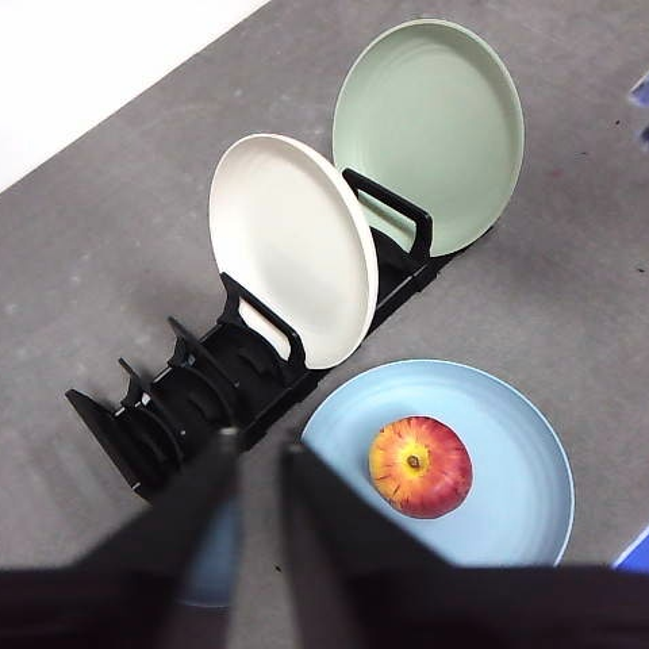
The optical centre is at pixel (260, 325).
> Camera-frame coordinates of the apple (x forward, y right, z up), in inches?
16.5, 4.3, -3.6
